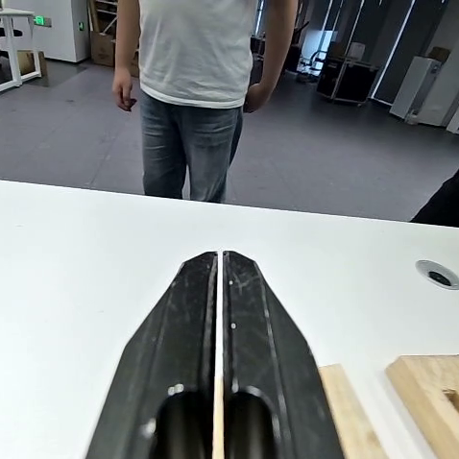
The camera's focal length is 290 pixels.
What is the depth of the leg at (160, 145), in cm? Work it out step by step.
Physical size: about 12.6 cm
Edges: (142, 146), (180, 145)
Size in pixels = sqrt((180 - 142)^2 + (146 - 145)^2) = 38 px
Depth = focal length * physical size / size in pixels = 290 * 12.6 / 38 = 96.2 cm
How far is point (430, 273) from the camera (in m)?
0.377
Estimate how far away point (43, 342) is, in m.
0.216
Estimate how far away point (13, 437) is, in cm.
17.0
